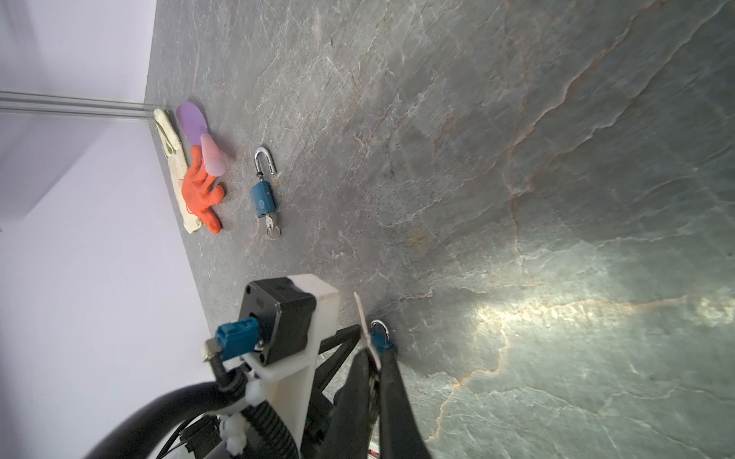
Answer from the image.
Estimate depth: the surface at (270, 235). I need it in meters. Roughly 0.349 m.
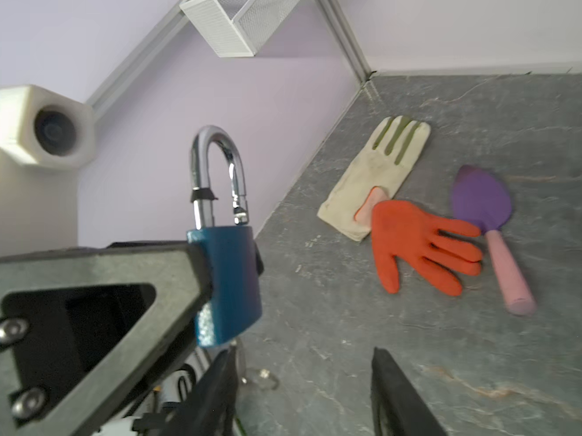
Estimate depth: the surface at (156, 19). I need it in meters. Roughly 0.510 m.
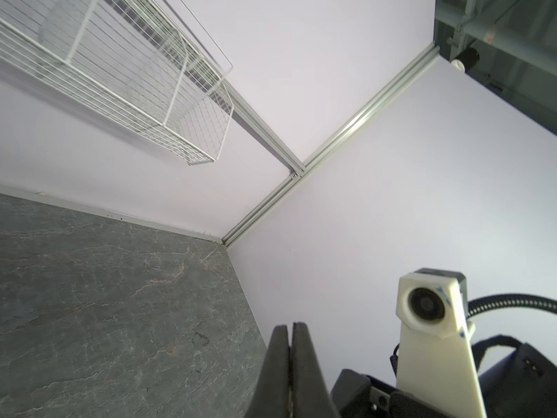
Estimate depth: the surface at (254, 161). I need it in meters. Roughly 0.717 m.
